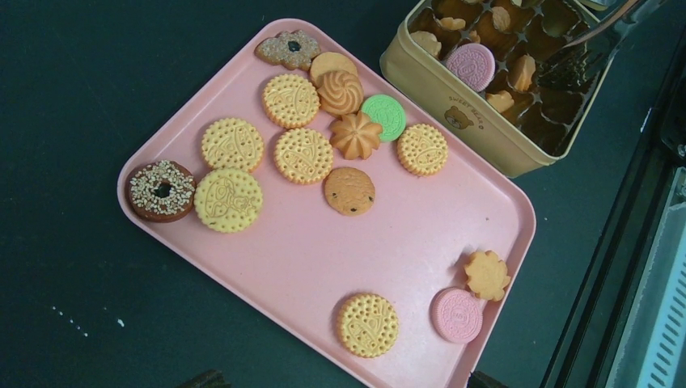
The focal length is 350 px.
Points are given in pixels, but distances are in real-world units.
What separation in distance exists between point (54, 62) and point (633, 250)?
0.56 metres

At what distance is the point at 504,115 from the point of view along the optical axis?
32.1 cm

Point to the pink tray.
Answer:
[323, 267]

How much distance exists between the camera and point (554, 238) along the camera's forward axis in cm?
34.9

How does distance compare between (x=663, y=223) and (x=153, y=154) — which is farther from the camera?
(x=663, y=223)

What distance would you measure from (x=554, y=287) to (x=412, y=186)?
0.17 meters

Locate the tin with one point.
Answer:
[453, 109]

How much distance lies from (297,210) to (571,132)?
0.825 feet

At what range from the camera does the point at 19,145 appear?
0.24m

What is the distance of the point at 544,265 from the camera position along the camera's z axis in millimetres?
339

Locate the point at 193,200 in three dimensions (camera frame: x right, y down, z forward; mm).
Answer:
(-109, 3, 252)

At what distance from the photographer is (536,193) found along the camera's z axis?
1.166ft

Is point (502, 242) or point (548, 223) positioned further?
point (548, 223)

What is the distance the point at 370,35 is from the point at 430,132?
114mm

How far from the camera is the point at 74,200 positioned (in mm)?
244

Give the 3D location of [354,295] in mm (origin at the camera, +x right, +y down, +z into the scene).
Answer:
(7, 78, 279)

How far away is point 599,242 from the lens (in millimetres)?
364

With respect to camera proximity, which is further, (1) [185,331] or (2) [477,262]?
(2) [477,262]

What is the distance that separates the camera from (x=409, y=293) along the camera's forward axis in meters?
0.29

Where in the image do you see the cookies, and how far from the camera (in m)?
(303, 156), 0.283 m
